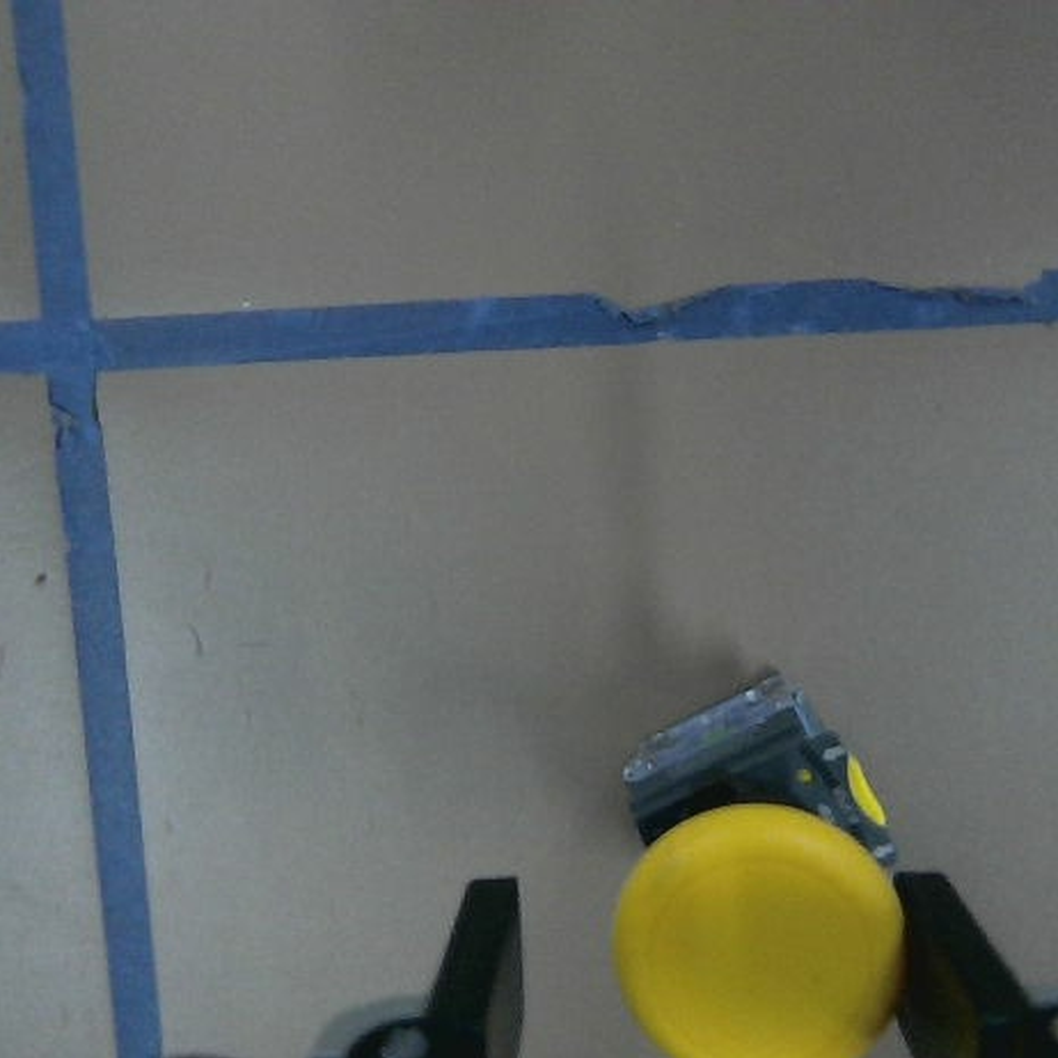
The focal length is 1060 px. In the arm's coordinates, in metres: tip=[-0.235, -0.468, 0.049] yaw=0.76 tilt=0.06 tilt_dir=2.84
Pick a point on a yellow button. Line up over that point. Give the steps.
Yellow button: pixel (759, 942)
Where the gripper would land: (704, 935)
Offset right in the image ≈ 0.008 m
Offset up in the image ≈ 0.004 m
Image right, in the arm's axes = (cos(yaw), sin(yaw)) = (cos(0.76), sin(0.76)) = (0.725, 0.689)
Image up, in the arm's axes = (-sin(yaw), cos(yaw)) = (-0.689, 0.725)
Move = offset right · image right + offset up · image up = 0.008 · (0.725, 0.689) + 0.004 · (-0.689, 0.725) = (0.003, 0.008) m
Target = tip + move = (-0.235, -0.468) + (0.003, 0.008) = (-0.232, -0.460) m
Distance to move = √(0.003² + 0.008²) = 0.009 m
Lined up before the move (within 0.02 m)? 0.009 < 0.02, so yes
